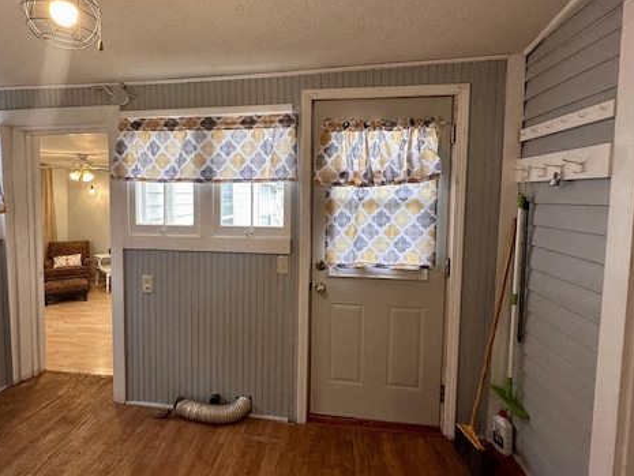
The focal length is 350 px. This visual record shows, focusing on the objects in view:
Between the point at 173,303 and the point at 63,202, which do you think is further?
the point at 63,202

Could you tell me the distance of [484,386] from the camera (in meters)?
2.31

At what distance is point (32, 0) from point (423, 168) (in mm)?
1933

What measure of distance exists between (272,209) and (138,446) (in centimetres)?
163

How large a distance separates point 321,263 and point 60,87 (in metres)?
2.22

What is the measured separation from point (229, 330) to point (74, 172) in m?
5.04

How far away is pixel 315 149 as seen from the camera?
7.30 feet

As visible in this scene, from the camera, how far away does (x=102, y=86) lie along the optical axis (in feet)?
7.30

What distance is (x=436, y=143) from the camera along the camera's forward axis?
2.16m

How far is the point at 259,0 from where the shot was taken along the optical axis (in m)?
1.51

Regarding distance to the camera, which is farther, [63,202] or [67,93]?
[63,202]

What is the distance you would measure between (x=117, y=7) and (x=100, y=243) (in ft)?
18.4

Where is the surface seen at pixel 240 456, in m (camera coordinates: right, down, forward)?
(-0.46, 1.24, 2.08)

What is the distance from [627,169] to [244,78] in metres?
1.92

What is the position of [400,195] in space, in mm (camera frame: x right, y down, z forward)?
(489, -272, 2226)

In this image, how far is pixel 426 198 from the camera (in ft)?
7.30

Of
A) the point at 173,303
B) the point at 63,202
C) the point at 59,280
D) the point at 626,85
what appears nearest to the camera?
the point at 626,85

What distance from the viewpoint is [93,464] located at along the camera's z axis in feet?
6.23

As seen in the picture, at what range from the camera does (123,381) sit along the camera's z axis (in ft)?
8.07

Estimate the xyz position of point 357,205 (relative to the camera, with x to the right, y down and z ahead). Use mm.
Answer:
(236, -217, 2243)

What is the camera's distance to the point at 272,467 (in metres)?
2.02

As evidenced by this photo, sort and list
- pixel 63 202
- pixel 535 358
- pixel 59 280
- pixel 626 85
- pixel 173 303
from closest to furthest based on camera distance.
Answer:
pixel 626 85 → pixel 535 358 → pixel 173 303 → pixel 59 280 → pixel 63 202
